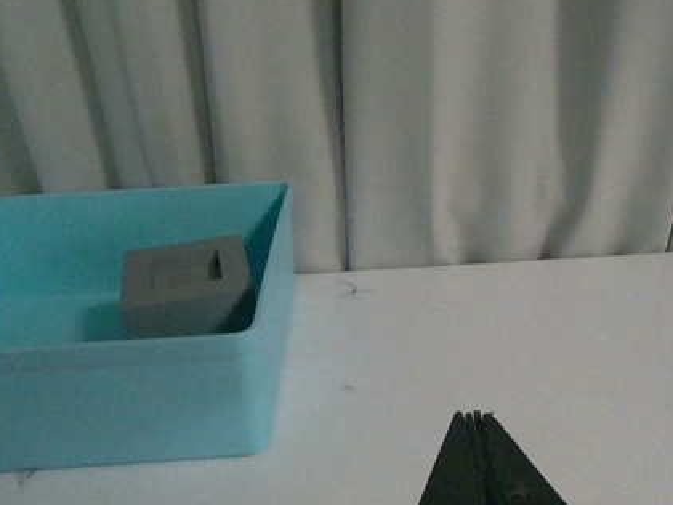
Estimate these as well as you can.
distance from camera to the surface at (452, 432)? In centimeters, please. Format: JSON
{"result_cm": 9.1}
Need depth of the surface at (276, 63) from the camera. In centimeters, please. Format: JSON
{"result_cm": 53.0}
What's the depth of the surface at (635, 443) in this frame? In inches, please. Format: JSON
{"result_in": 15.8}
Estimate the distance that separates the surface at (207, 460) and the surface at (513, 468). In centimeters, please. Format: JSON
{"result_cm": 37.6}
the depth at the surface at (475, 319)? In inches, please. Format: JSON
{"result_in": 21.2}
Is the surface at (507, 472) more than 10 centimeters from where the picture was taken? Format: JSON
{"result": false}
